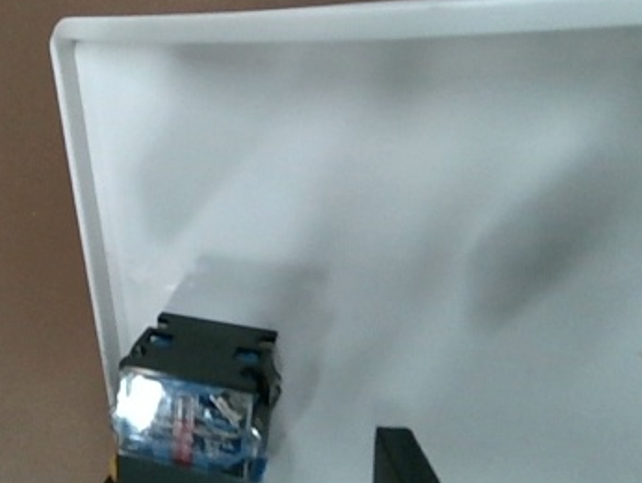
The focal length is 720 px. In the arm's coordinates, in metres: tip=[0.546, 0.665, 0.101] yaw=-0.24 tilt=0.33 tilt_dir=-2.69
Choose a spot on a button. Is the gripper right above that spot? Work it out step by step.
Button: at (193, 431)
Going straight down, the gripper lands at: (180, 423)
Error right in the image ≈ 0.004 m
Error up in the image ≈ -0.002 m
Image right, in the arm's axes = (cos(yaw), sin(yaw)) = (cos(-0.24), sin(-0.24)) = (0.971, -0.238)
Image up, in the arm's axes = (-sin(yaw), cos(yaw)) = (0.238, 0.971)
Move = error right · image right + error up · image up = 0.004 · (0.971, -0.238) + (-0.002) · (0.238, 0.971) = (0.003, -0.003) m
Target = tip + move = (0.546, 0.665) + (0.003, -0.003) = (0.549, 0.662) m
Distance to move = √(0.003² + (-0.003)²) = 0.004 m
Lined up (within 0.02 m)? 0.004 < 0.02, so yes
